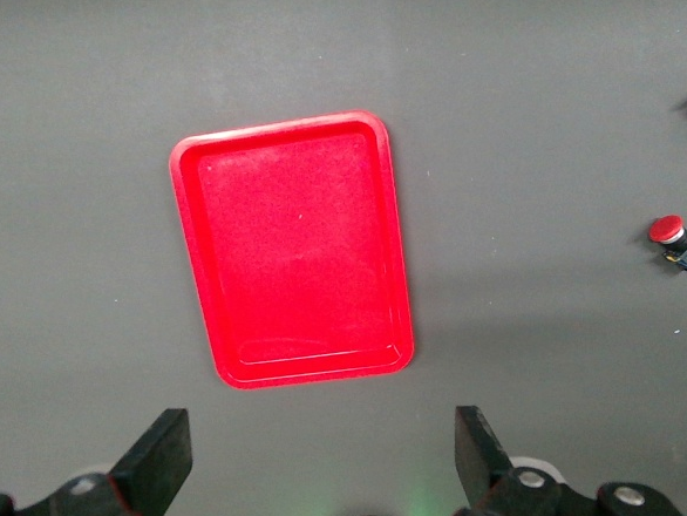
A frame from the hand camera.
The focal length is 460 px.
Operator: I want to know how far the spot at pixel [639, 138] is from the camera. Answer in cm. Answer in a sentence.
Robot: In camera coordinates, the spot at pixel [639, 138] has a depth of 53.8 centimeters.
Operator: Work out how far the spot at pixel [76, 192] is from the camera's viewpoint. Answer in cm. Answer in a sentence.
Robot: The spot at pixel [76, 192] appears at a camera distance of 59.1 centimeters.
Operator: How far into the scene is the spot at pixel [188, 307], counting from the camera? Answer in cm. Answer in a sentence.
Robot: The spot at pixel [188, 307] appears at a camera distance of 61.8 centimeters.
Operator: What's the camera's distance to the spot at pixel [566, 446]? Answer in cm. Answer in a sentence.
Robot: The image puts the spot at pixel [566, 446] at a depth of 63.3 centimeters.
